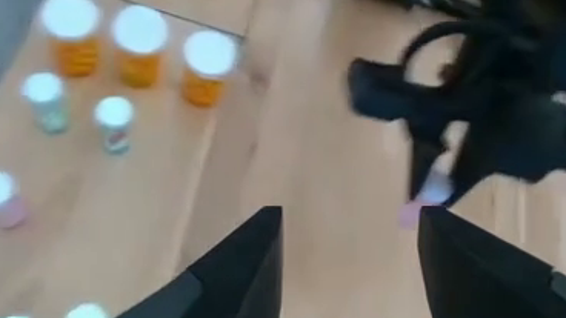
Q: Considering only straight-line distance, is the small bottle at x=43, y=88 more than 56 cm from the gripper's fingertips? Return JSON.
A: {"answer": false}
Q: gripper left or right of the white cap at x=71, y=13? Return JSON.
A: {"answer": "right"}
Q: As seen in the frame, should the small bottle be carried up or down to reach the white cap at x=71, y=13? Return JSON.
A: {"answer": "up"}
